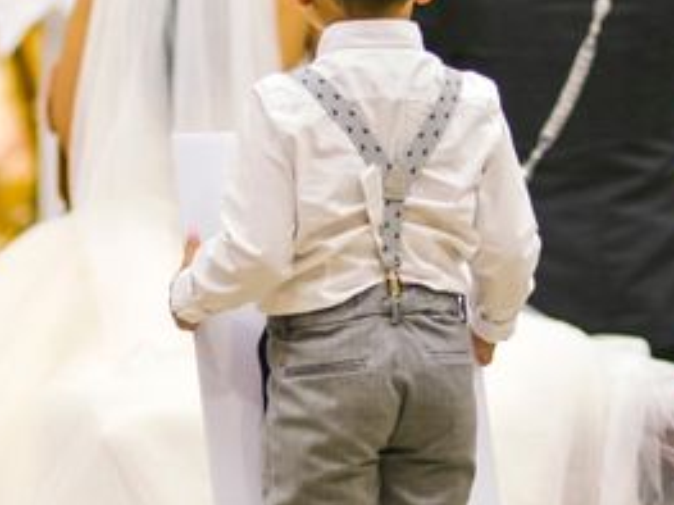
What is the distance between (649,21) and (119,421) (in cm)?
138

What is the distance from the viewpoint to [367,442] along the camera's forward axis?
21.2 feet

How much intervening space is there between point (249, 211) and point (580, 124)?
2.23 metres

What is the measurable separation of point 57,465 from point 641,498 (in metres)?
1.00

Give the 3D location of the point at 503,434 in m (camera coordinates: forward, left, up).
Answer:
(7.85, -0.28, -0.31)

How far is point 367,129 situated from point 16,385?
2.17 m

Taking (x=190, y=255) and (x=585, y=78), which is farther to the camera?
(x=585, y=78)

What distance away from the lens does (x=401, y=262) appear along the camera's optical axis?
645 centimetres

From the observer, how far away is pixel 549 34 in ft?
27.7

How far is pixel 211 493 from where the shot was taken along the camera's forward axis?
24.5ft

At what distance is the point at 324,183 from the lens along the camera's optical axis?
251 inches

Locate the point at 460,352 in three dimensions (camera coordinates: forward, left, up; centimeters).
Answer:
(655, -17, -14)

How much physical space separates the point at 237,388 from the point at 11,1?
5039 millimetres

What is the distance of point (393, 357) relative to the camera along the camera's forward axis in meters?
6.44

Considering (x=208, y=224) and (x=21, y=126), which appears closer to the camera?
(x=208, y=224)

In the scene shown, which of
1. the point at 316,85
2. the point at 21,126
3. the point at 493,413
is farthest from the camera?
the point at 21,126

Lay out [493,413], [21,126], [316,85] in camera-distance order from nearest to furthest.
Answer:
1. [316,85]
2. [493,413]
3. [21,126]

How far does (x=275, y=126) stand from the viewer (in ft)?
20.9

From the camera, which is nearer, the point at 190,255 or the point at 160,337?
the point at 190,255

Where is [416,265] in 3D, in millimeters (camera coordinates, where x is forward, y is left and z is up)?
(6460, -111, -18)

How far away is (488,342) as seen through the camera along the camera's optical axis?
22.1ft

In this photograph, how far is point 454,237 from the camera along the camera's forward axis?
6.51 m

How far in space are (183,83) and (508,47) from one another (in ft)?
1.96
